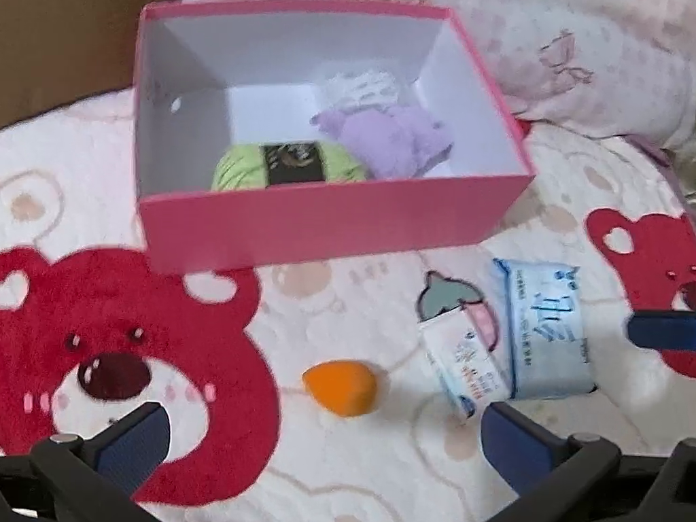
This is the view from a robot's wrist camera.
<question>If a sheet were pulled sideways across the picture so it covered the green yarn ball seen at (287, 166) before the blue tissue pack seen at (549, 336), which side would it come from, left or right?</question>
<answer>left</answer>
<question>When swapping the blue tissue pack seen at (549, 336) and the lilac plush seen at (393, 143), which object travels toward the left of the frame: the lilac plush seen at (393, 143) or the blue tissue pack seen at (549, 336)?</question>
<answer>the blue tissue pack</answer>
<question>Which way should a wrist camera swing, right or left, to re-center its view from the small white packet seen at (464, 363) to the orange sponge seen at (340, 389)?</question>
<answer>left</answer>
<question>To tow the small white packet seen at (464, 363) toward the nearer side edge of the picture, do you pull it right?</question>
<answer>yes</answer>
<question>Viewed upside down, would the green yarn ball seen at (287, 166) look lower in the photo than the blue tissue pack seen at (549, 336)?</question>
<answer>yes</answer>
